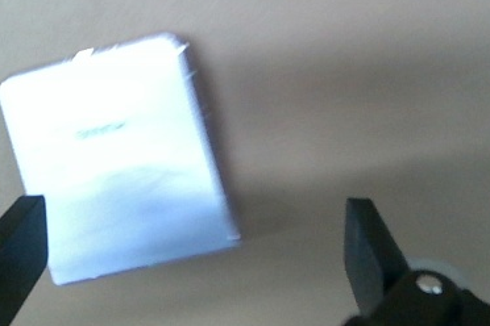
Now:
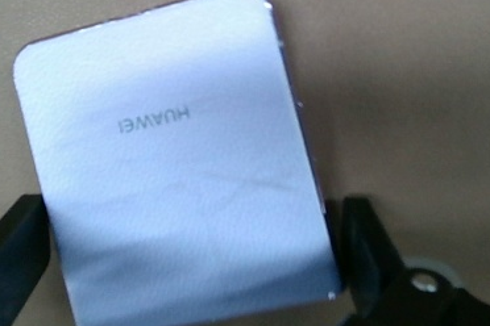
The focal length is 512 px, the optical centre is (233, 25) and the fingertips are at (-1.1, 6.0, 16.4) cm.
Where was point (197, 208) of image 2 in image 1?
[132, 191]
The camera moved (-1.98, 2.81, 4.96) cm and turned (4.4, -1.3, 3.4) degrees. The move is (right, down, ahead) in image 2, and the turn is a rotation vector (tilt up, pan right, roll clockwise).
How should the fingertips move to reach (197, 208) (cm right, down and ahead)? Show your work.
Same point in image 1: (132, 191)
Lens distortion: small
With the camera's turn undone = (132, 191) rotated by (-4.4, 1.3, -3.4) degrees = (153, 240)
Parallax in x = 153 - 197 = -44 px
Pixels from centre = 153 - 233 = -80 px
Depth = (focal length * move right - pixels from centre * move ahead) / parallax = (512 * (-1.98) - (-80) * 4.96) / (-44) = (-1013.76 - (-396.8)) / (-44) = -616.96 / (-44) = 14.0 cm
Right of the camera = (x - centre x) * depth / focal length = (197 - 233) * 14.0 / 512 = -1.0 cm
Down from the camera = (y - centre y) * depth / focal length = (208 - 25) * 14.0 / 512 = 5.0 cm
Offset = (right, down, depth) - fingertips = (-1.0, 5.0, 14.0) - (-1.1, 6.0, 16.4) = (0.1, -1.0, -2.4) cm
Is that point where the fingertips would close? maybe
